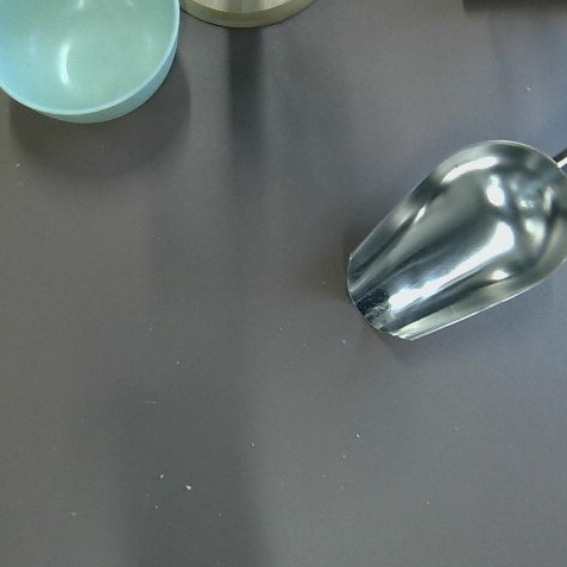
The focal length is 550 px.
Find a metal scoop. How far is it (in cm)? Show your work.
Pixel: (485, 227)
Endpoints: (463, 149), (532, 286)
Size in the image = sqrt((532 - 463)^2 + (286 - 149)^2) = 153 px
Physical size: about 9.7 cm
Depth = focal length * physical size / size in the image = 550 * 9.7 / 153 = 34.9 cm
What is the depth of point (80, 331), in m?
0.386
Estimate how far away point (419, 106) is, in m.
0.397
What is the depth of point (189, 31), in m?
0.415
